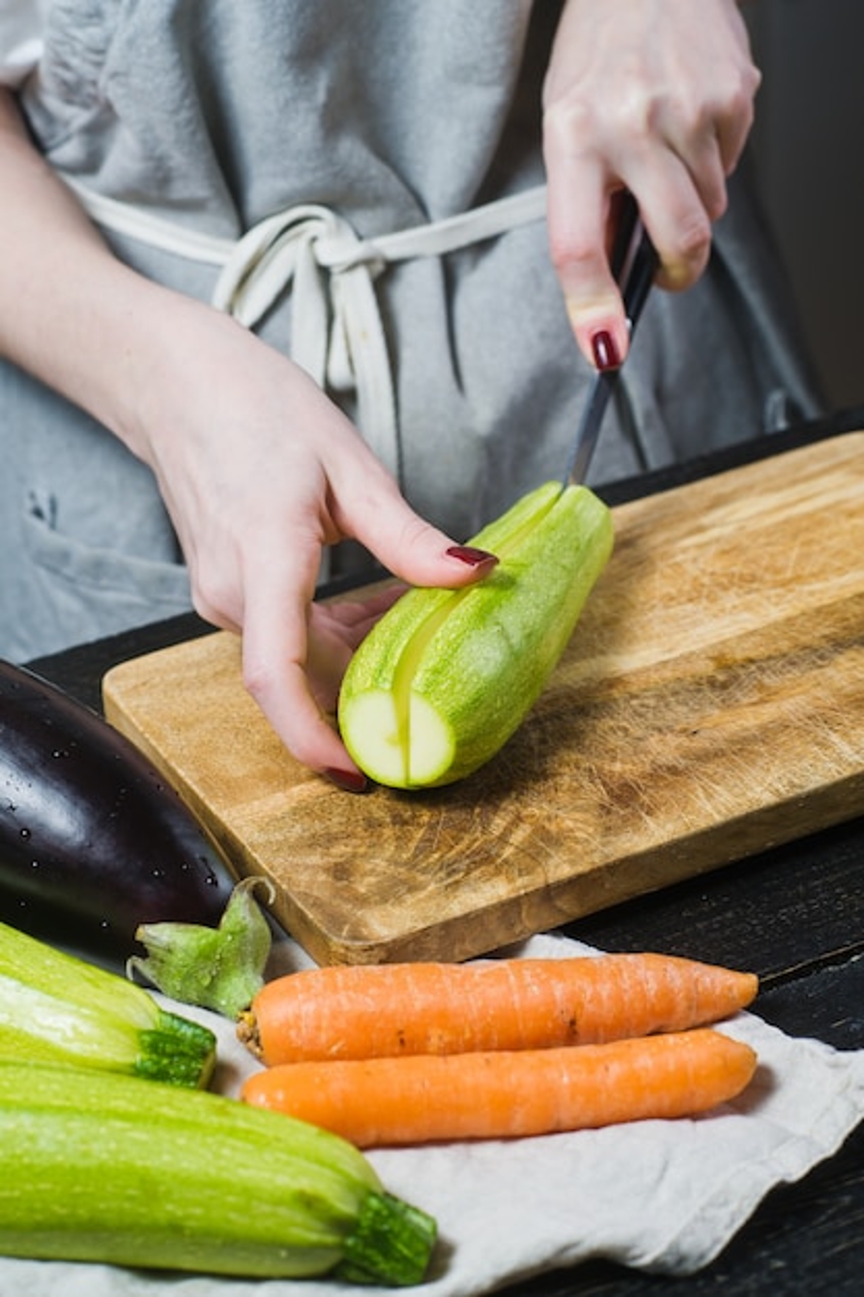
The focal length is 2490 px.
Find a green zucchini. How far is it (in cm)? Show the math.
Position in the image: (475, 645)
Edge pixels: (367, 773), (599, 500)
Size in pixels = √((599 - 367)² + (773 - 500)²) = 358 px
Real size ≈ 12.1 cm
Depth = focal length × real size / size in pixels = 2490 × 12.1 / 358 = 84.2 cm
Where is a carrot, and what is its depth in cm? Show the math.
Position in the image: (483, 1007)
Edge pixels: (239, 1024), (757, 987)
Size in pixels = √((757 - 239)² + (1024 - 987)²) = 519 px
Real size ≈ 15.7 cm
Depth = focal length × real size / size in pixels = 2490 × 15.7 / 519 = 75.3 cm
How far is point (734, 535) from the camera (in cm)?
101.3
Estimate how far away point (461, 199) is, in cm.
106.8
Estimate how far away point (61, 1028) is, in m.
0.717
